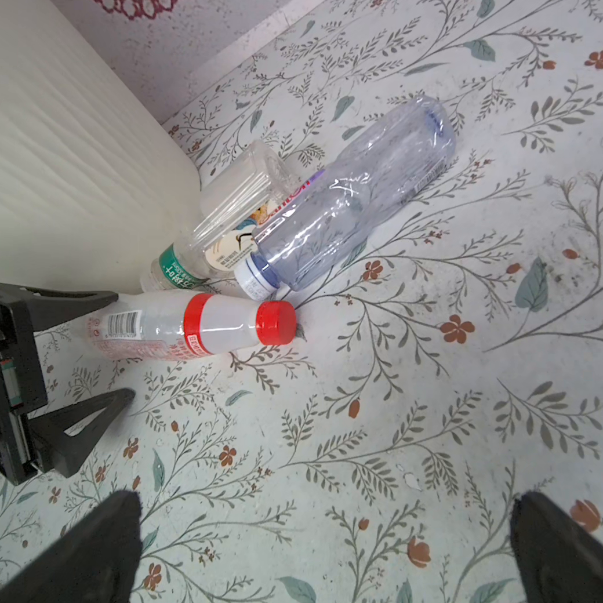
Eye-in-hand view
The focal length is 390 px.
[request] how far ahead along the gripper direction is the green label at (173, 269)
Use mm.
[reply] 249
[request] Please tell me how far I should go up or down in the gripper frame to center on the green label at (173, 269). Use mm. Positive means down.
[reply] 47
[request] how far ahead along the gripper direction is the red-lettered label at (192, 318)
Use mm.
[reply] 190
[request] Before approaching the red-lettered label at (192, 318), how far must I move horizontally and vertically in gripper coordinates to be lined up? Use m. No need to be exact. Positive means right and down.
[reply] (-0.10, 0.06)
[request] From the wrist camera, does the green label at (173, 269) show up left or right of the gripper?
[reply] left
